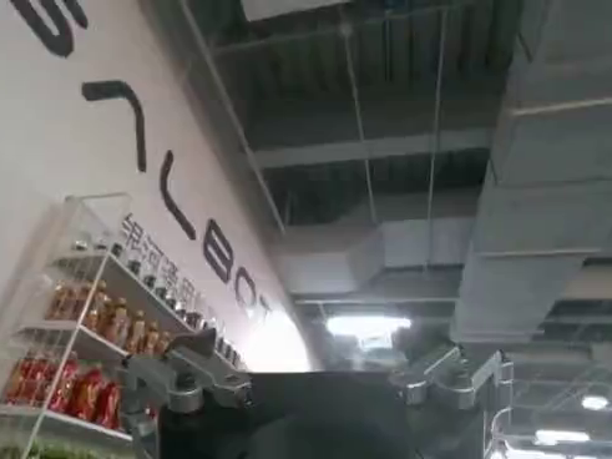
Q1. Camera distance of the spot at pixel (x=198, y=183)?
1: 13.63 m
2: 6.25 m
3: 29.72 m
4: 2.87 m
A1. 4

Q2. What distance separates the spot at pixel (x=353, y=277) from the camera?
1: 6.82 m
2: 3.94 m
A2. 2

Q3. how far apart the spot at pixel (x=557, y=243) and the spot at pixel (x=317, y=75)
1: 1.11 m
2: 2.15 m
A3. 2

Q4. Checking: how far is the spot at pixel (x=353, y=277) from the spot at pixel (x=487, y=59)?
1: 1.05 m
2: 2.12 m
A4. 2

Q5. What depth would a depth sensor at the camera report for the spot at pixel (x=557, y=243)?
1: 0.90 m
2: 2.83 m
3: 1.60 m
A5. 2

